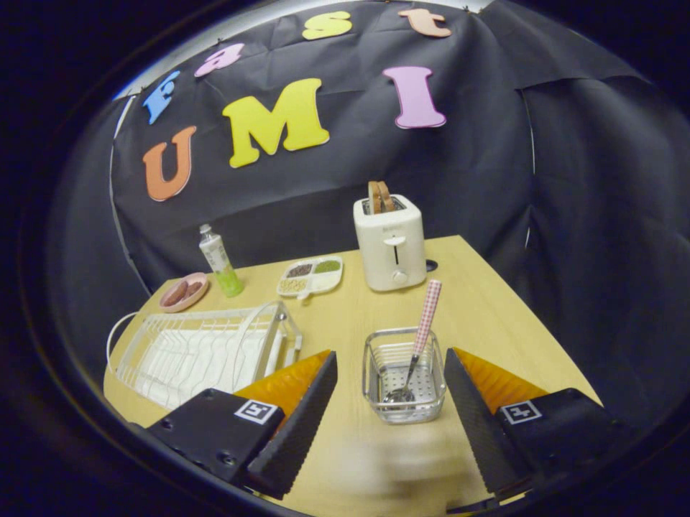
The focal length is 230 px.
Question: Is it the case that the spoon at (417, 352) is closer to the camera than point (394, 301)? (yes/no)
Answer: Yes.

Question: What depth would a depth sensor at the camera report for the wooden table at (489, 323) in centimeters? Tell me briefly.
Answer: 30.2 cm or so.

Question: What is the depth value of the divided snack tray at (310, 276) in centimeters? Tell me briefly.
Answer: The divided snack tray at (310, 276) sits about 56.2 cm away.

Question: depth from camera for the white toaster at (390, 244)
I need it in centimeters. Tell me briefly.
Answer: Close to 39.0 cm.

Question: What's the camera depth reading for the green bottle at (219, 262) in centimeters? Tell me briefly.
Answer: 53.3 cm from the camera.

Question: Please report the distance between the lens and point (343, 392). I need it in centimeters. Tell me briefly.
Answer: Close to 25.7 cm.

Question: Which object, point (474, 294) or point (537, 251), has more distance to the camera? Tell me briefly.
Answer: Probably point (537, 251).

